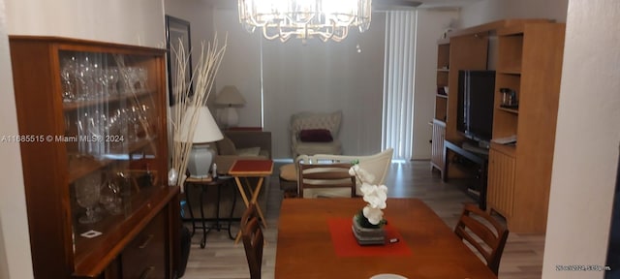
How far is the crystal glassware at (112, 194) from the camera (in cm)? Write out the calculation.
Opposite edges: (110, 178), (112, 214)
Physical size ≈ 19.0 cm
Size in the image = √((112 − 110)² + (214 − 178)²) = 36 px
Focal length ≈ 460 px
Depth = focal length × physical size ÷ size in the image = 460 × 19.0 ÷ 36 = 242.8 cm
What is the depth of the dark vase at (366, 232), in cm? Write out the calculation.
Opposite edges: (352, 231), (385, 231)
Physical size ≈ 15.4 cm
Size in the image = 385 − 352 = 33 px
Depth = focal length × physical size ÷ size in the image = 460 × 15.4 ÷ 33 = 214.7 cm
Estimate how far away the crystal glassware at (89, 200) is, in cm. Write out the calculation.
Opposite edges: (88, 174), (88, 224)
Physical size ≈ 23.5 cm
Size in the image = 224 − 174 = 50 px
Depth = focal length × physical size ÷ size in the image = 460 × 23.5 ÷ 50 = 216.2 cm
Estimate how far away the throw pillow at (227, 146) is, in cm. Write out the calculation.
Opposite edges: (216, 146), (235, 146)
Physical size ≈ 23.3 cm
Size in the image = 235 − 216 = 19 px
Depth = focal length × physical size ÷ size in the image = 460 × 23.3 ÷ 19 = 564.1 cm
